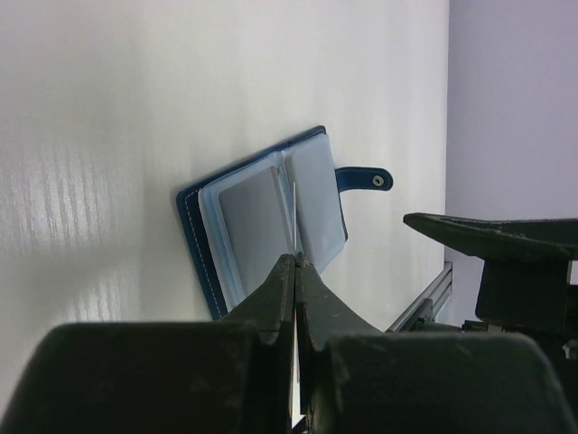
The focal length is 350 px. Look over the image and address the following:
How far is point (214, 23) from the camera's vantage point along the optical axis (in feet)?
0.614

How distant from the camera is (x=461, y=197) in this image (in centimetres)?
74.0

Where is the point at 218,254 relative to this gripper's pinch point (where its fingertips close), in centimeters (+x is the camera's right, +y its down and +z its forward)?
(-4.1, 0.1, 3.9)

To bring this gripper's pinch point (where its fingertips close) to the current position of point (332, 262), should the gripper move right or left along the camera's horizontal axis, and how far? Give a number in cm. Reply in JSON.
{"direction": "right", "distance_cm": 3.3}

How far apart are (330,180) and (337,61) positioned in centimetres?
10.5

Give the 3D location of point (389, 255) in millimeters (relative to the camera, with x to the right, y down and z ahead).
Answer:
(119, 47, 436)

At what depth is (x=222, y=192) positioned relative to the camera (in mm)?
189

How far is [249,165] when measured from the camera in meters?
0.207

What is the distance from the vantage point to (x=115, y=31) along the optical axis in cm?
14.3

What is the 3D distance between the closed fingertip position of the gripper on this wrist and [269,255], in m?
0.077

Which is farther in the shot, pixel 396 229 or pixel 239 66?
pixel 396 229

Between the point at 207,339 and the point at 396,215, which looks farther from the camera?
the point at 396,215

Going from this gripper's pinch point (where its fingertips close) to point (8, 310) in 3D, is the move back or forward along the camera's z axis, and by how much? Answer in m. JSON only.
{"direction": "back", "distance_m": 0.032}

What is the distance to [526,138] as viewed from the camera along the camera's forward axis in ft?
2.179

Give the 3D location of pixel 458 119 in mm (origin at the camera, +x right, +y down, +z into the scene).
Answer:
(340, -202, 723)

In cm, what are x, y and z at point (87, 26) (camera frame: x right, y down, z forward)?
(-8.0, -7.3, 13.4)

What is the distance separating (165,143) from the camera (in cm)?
16.5

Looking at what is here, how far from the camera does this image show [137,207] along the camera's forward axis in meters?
0.155

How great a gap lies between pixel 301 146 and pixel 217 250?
10.5 cm

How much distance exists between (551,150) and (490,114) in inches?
4.99

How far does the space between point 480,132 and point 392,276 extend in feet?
1.424

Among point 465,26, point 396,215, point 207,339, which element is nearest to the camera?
point 207,339

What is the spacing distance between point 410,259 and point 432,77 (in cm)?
30.4

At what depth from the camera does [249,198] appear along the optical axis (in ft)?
0.676

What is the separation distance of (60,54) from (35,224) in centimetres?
6.2

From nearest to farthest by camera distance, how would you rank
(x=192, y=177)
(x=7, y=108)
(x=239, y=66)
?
(x=7, y=108) → (x=192, y=177) → (x=239, y=66)

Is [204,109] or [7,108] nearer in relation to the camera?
[7,108]
